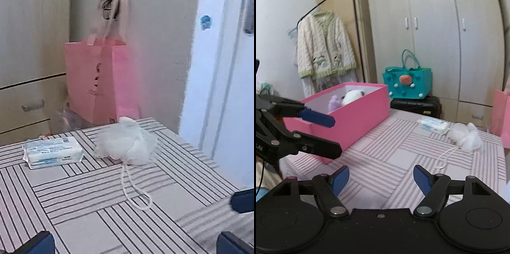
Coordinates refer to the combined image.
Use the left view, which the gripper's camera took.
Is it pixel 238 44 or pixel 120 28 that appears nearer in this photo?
pixel 238 44

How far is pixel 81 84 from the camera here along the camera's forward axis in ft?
3.299

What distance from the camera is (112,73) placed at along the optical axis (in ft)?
2.696

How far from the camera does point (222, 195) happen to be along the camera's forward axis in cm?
39.1

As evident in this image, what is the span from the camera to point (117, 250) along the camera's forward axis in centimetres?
29.4

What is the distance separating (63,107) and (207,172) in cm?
89.8

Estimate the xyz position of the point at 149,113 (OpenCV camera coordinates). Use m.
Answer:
(0.066, -0.039, 0.869)

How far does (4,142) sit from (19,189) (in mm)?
900

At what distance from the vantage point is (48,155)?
0.410m

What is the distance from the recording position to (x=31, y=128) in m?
1.245

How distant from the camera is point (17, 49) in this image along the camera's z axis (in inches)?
42.25

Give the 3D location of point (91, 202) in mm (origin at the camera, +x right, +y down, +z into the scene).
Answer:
(-44, 91, 359)

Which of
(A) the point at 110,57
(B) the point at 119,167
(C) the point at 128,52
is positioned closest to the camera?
(B) the point at 119,167

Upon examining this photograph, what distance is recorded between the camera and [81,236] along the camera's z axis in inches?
12.07

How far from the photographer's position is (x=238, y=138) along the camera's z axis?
92.2 centimetres

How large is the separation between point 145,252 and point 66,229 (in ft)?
0.298

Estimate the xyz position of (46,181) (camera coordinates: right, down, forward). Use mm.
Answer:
(-108, 71, 387)

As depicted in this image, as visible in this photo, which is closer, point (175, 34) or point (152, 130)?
point (152, 130)

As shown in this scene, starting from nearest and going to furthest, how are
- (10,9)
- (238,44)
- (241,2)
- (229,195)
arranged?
(229,195)
(241,2)
(238,44)
(10,9)

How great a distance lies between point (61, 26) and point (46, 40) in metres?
0.081

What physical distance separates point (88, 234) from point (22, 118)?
0.985 m

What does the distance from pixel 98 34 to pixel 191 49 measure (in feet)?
1.255

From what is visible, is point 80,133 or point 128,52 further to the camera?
point 128,52
